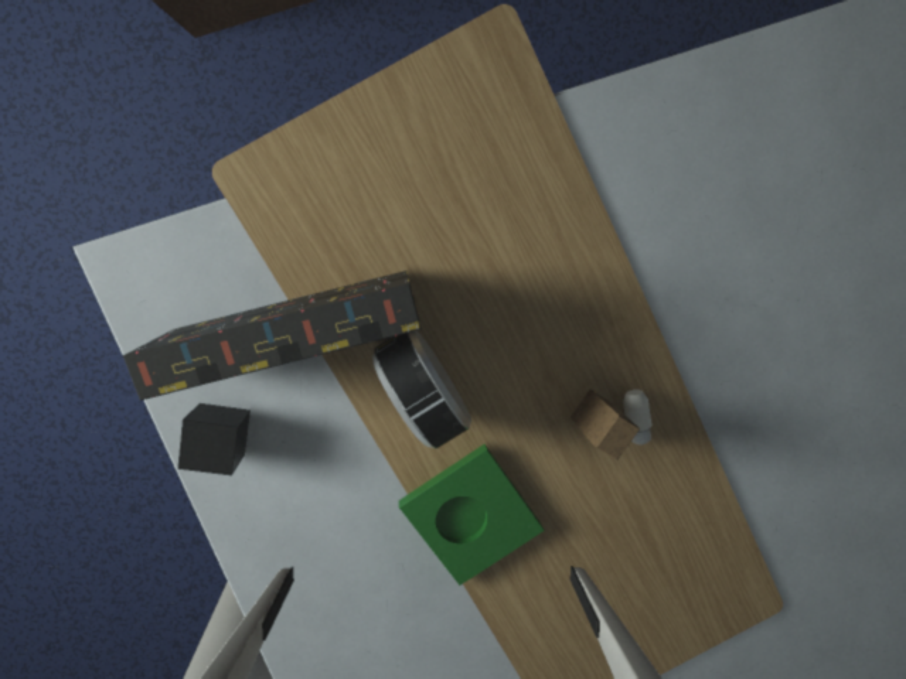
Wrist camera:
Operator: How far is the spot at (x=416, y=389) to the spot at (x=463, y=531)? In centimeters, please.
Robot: ~17.3 centimetres
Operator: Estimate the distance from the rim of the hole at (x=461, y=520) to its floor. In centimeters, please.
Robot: ~0.8 centimetres
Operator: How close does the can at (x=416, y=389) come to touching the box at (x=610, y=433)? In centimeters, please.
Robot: ~8.9 centimetres
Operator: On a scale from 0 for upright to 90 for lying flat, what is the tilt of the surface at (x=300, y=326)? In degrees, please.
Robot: ~90°
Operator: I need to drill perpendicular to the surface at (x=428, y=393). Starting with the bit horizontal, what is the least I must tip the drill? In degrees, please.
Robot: ~82°
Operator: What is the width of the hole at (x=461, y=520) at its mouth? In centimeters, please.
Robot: ~4.3 centimetres
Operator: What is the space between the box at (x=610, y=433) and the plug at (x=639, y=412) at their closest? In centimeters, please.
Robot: ~0.9 centimetres
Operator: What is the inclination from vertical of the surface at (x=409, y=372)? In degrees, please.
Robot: ~57°
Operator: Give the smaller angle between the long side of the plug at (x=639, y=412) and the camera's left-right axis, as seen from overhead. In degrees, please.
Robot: ~78°
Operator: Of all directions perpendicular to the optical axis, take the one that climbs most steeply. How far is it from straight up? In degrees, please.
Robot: ~77°
